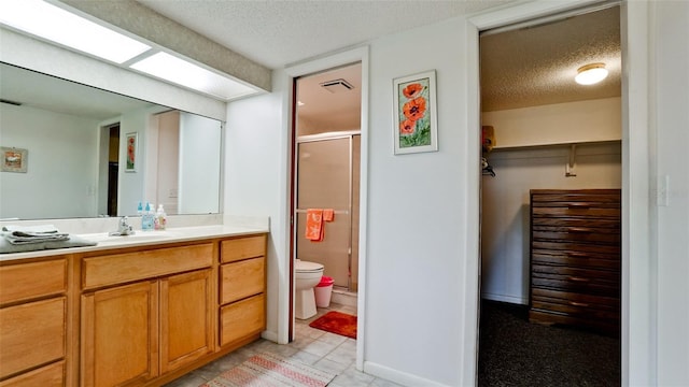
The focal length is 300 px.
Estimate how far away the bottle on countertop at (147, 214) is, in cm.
209.2
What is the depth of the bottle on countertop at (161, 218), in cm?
214.9
